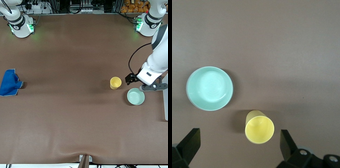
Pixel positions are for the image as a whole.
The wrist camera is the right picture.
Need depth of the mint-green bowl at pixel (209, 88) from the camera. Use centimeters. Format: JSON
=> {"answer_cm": 40.1}
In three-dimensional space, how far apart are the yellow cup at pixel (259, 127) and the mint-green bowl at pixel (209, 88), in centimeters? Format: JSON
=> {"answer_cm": 19.3}
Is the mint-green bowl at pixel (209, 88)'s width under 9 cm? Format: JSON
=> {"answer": false}
